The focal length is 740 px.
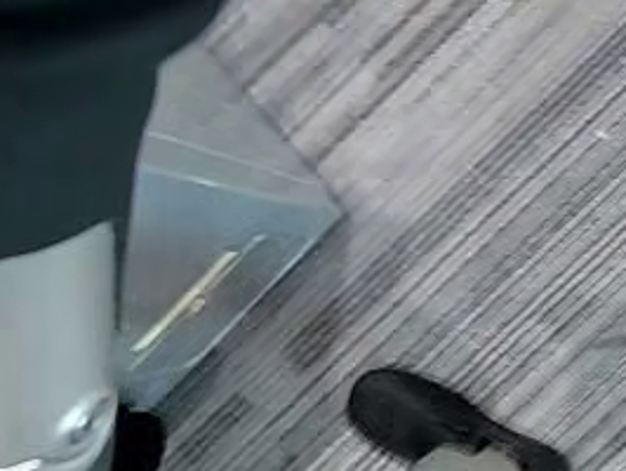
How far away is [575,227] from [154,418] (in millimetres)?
338

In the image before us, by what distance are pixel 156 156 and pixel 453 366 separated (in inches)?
10.91

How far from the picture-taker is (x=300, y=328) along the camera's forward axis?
595 mm

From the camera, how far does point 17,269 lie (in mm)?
79

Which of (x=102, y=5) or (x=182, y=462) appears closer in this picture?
(x=102, y=5)

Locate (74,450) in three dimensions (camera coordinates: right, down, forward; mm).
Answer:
(-31, 28, 108)

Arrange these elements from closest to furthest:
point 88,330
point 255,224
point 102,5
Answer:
point 102,5, point 88,330, point 255,224

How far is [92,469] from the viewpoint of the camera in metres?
0.116

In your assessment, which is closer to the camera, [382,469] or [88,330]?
[88,330]

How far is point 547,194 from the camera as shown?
1.748 feet

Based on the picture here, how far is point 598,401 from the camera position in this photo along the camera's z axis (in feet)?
1.699

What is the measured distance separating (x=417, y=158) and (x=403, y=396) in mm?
179

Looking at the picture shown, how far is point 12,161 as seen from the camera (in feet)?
0.222

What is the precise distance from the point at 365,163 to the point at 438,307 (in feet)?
0.413

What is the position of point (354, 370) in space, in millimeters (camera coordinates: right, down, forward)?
(33, 103, 578)

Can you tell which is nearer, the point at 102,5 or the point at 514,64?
the point at 102,5

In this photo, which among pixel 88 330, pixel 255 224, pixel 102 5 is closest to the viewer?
pixel 102 5

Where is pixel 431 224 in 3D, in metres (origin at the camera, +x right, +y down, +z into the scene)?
(0.091, -0.008, 0.562)

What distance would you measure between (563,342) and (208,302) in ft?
0.832

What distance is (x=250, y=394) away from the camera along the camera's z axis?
1.990ft

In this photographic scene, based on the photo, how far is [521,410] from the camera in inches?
21.03

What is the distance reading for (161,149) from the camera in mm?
409

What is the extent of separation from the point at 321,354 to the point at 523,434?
0.164m
